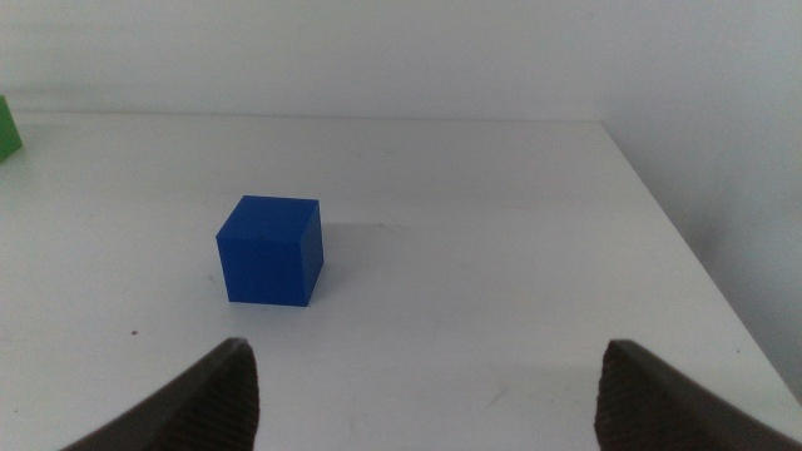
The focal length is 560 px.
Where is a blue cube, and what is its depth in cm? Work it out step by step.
Pixel: (268, 236)
Edges: (266, 302), (272, 197)
Size in pixels = √((272 - 266)² + (302 - 197)²) = 105 px
Actual size ≈ 6.8 cm
Depth = focal length × actual size / size in pixels = 560 × 6.8 / 105 = 36.3 cm
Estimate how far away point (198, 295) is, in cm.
37.0
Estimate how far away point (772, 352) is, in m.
0.515
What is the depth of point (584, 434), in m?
0.280
